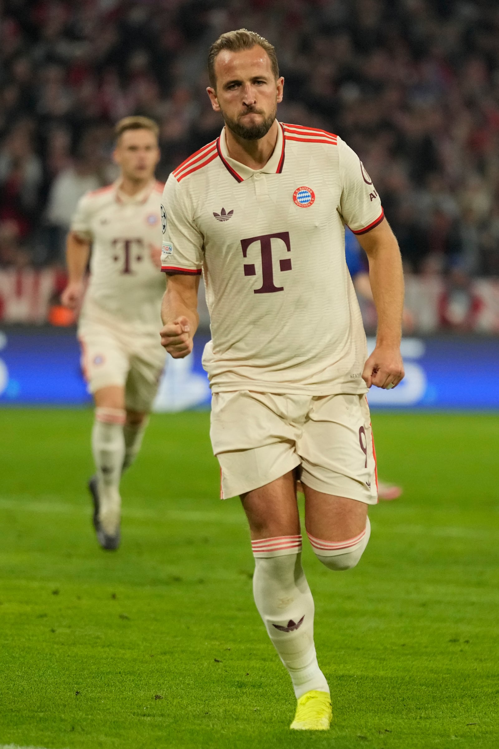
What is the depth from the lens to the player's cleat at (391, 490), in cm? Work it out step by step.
Edges: (378, 490), (402, 490)
Actual size across the line of sight ~ 19.6 cm
Size in pixels = 402 - 378 = 24 px
Focal length ~ 2280 px
Distance = focal length * actual size / size in pixels = 2280 * 19.6 / 24 = 1862.0 cm
